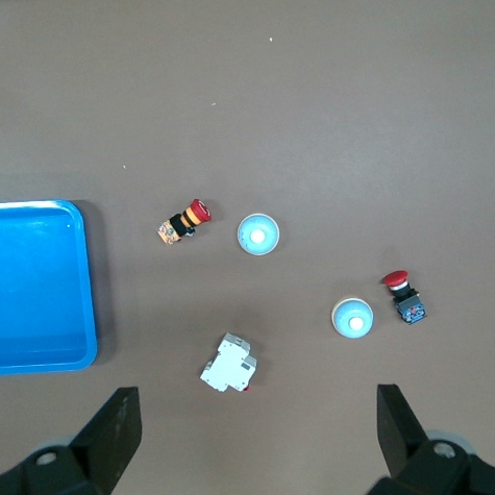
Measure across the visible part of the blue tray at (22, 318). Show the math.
Real span ≈ 25.9 cm
Opposite edges: (13, 203), (23, 372)
Span in pixels = √((23 − 13)² + (372 − 203)²) = 169 px
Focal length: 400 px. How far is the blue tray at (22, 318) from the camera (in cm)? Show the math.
Depth = focal length × real span / span in pixels = 400 × 25.9 / 169 = 61.3 cm
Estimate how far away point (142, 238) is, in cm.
63.1
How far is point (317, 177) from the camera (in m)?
0.623
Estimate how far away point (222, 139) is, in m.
0.616
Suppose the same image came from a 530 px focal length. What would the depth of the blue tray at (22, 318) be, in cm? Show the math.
Depth = focal length × real span / span in pixels = 530 × 25.9 / 169 = 81.2 cm
